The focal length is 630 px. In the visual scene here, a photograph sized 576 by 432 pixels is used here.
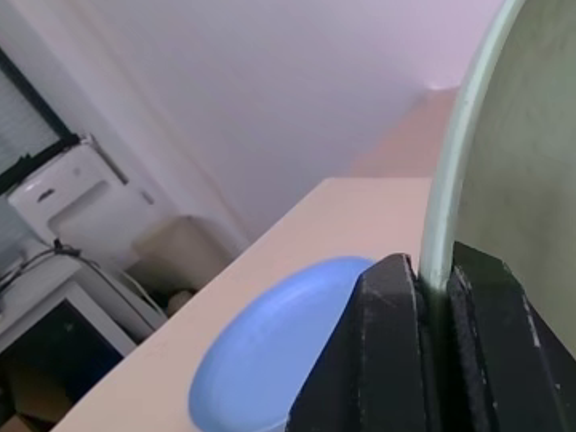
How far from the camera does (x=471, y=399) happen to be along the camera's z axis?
0.216 feet

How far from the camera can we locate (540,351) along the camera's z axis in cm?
6.6

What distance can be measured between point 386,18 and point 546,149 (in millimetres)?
733

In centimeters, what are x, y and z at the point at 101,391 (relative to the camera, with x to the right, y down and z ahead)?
(-20.9, 19.9, 73.9)

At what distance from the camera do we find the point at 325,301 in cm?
55.4

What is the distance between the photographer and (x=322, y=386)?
0.067 meters

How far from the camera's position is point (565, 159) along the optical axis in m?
0.121

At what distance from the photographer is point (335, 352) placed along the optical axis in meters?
0.071

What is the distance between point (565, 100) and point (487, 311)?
68 millimetres

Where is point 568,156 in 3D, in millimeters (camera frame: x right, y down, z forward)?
(56, -12, 121)

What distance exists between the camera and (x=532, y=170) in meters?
0.116

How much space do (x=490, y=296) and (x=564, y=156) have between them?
6.1 centimetres

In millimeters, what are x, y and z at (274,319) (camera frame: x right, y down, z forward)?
(-11, 94, 580)

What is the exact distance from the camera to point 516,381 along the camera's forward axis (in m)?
0.063

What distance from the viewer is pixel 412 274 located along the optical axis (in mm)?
81
